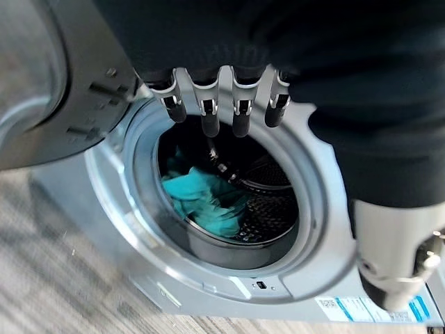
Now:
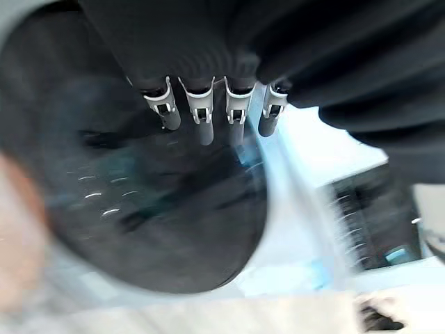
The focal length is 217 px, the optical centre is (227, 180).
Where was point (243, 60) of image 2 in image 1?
on the gripper
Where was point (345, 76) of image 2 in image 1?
on the gripper
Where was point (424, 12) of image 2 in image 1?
on the gripper
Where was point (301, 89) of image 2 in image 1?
on the gripper
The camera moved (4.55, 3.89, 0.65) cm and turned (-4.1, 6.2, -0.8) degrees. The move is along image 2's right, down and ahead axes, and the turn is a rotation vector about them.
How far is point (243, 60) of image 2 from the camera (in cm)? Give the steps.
Same point in image 1: it moves with the camera, so can't triangulate
Estimated depth ≈ 7.5 cm
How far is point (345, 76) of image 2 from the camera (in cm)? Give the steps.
Same point in image 1: it moves with the camera, so can't triangulate
Estimated depth ≈ 6.1 cm
